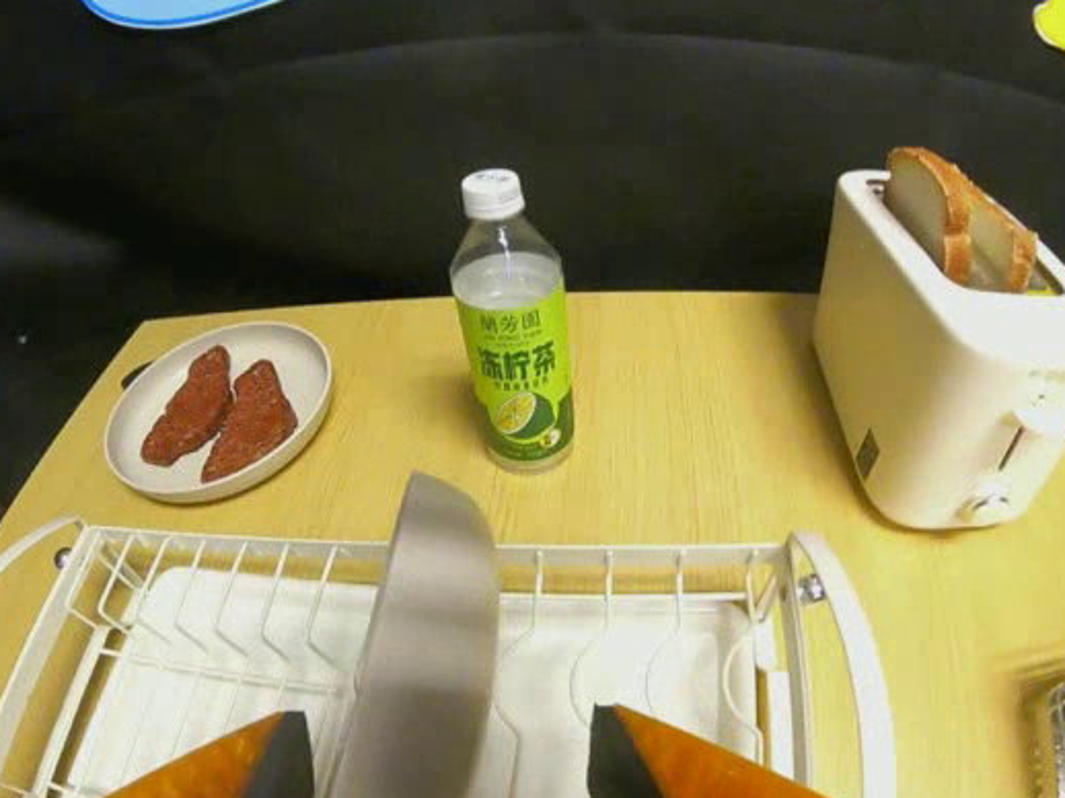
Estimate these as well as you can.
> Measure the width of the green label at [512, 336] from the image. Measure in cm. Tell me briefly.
The green label at [512, 336] has a width of 5.7 cm.
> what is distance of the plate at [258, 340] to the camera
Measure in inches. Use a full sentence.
The z-distance from the camera to the plate at [258, 340] is 22.5 in.
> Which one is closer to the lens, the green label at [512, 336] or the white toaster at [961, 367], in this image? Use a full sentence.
Of the green label at [512, 336] and the white toaster at [961, 367], the camera is closer to the white toaster.
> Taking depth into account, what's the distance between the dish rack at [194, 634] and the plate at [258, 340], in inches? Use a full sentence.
Measured in 3D, the distance from the dish rack at [194, 634] to the plate at [258, 340] is 12.2 in.
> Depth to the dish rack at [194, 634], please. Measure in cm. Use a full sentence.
Along the camera's viewing axis, the dish rack at [194, 634] is 37.7 cm out.
